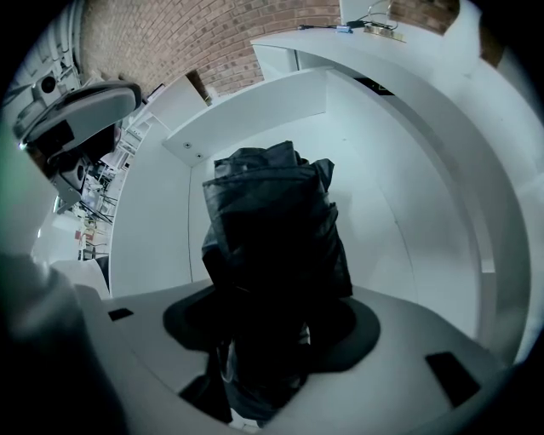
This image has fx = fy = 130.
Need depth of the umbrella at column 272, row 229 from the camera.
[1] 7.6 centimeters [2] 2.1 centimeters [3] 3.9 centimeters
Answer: 1
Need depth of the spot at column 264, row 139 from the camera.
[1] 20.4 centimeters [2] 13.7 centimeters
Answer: 1
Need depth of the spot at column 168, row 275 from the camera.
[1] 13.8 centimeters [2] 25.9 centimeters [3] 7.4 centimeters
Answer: 1
